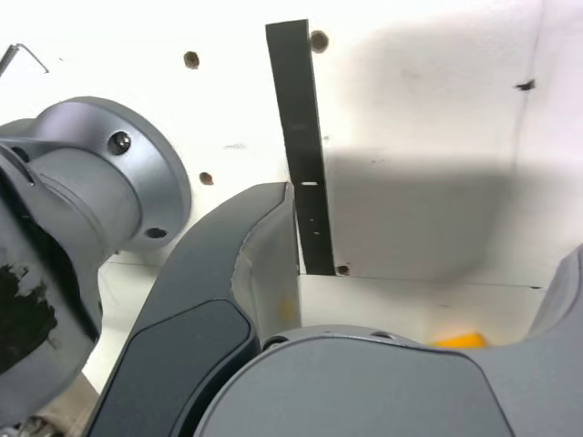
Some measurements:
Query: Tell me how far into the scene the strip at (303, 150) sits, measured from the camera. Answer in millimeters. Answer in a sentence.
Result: From the lens, the strip at (303, 150) is about 190mm away.
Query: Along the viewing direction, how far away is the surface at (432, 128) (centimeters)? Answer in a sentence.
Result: From the viewpoint of this photo, the surface at (432, 128) is 17cm away.
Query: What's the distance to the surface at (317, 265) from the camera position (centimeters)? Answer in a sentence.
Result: From where the picture was taken, the surface at (317, 265) is about 23cm away.
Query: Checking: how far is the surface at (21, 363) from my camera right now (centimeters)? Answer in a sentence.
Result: The surface at (21, 363) has a depth from the camera of 14cm.
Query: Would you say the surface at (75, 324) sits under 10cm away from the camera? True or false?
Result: False.
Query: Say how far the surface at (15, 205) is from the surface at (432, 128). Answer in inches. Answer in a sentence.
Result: Measured point to point, the surface at (15, 205) and the surface at (432, 128) are 7in apart.
